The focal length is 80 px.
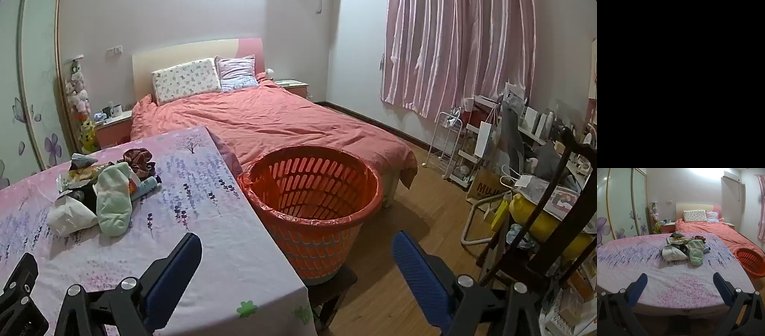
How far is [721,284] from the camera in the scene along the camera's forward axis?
85 mm

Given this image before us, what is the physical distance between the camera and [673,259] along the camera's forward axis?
13.06 inches

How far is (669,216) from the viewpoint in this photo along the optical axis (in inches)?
85.30

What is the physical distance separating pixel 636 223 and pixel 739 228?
3.451m

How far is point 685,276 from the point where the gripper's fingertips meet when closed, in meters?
0.152

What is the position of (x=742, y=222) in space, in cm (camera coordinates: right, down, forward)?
(235.9, -111.9, 221.1)

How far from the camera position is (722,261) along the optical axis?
12.86 inches

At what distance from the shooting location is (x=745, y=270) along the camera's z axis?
278mm

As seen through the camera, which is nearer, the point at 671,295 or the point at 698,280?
the point at 671,295

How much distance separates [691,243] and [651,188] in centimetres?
239.4

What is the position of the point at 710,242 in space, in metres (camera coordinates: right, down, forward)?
(0.190, -0.066, 0.495)

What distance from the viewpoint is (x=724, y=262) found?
1.057ft

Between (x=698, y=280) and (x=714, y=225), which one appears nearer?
(x=698, y=280)

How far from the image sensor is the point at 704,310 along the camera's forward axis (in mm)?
178

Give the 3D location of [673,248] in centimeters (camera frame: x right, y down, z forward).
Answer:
(-3.4, -1.5, 35.0)

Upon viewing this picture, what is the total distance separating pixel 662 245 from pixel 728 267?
0.381 metres

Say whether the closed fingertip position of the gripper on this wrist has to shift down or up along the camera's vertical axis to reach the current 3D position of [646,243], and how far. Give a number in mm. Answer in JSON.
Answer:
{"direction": "up", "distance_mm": 98}

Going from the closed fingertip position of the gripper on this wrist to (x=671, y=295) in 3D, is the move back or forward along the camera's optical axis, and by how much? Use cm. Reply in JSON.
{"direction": "forward", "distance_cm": 7.9}

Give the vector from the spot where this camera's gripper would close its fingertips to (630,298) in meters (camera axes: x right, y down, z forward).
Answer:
(-0.050, 0.012, -0.072)

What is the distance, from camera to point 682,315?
0.192 meters

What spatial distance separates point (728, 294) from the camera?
6.6cm

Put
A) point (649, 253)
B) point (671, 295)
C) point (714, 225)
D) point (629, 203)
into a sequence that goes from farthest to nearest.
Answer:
point (714, 225), point (629, 203), point (649, 253), point (671, 295)

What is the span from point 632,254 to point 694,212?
6.651 ft

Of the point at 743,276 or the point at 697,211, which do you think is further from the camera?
the point at 697,211

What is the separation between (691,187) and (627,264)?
7.984ft

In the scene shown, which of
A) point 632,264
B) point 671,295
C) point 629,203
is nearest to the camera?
point 671,295

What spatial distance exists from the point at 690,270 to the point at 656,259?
0.168 m
